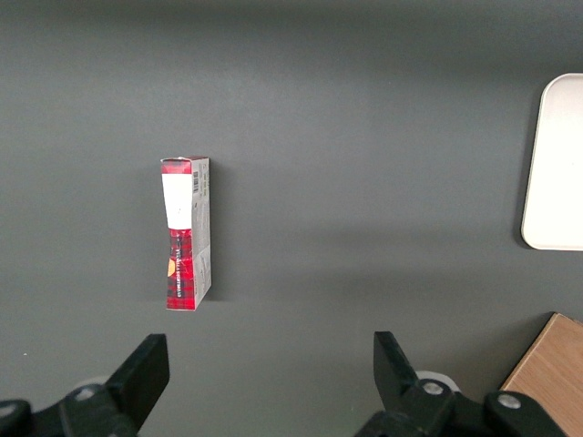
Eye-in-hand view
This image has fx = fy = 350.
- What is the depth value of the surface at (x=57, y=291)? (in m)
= 0.556
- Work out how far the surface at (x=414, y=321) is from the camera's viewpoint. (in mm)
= 576
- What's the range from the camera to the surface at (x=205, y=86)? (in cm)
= 50.1
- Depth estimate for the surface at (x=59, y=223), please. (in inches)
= 21.0
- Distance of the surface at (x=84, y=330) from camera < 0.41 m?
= Nope.
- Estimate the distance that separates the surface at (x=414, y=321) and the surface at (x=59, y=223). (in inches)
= 22.8
